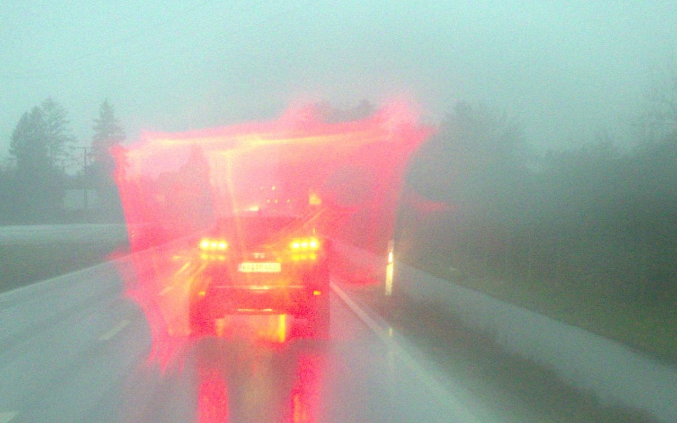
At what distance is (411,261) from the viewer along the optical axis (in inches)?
1367

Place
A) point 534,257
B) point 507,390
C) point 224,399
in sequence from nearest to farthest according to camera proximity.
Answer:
point 507,390, point 224,399, point 534,257

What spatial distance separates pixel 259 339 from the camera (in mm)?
21475

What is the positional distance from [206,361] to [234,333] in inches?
18.4

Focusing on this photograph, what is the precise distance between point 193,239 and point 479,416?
325 inches

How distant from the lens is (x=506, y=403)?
15397 millimetres

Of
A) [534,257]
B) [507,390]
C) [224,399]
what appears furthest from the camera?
[534,257]

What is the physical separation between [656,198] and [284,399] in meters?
23.8

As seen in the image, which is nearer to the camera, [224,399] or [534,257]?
[224,399]

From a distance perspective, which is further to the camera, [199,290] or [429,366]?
[199,290]

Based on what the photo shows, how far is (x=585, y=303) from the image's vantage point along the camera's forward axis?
34.7 metres

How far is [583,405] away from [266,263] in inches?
256

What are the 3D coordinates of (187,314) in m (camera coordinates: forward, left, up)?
(21.49, 1.80, -1.21)

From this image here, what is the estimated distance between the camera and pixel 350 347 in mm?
21571

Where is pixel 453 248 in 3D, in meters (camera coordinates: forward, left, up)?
(34.59, -2.19, -0.70)

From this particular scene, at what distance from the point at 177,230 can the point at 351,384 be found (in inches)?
108

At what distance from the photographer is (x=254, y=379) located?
70.5ft

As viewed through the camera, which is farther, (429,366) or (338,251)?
(338,251)

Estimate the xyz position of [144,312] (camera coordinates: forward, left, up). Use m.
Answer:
(21.59, 2.31, -1.19)

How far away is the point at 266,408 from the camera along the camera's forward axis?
21419 millimetres

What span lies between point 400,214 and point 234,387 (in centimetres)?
1356

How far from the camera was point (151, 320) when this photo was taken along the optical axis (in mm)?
21369

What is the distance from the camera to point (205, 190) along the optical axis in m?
21.5
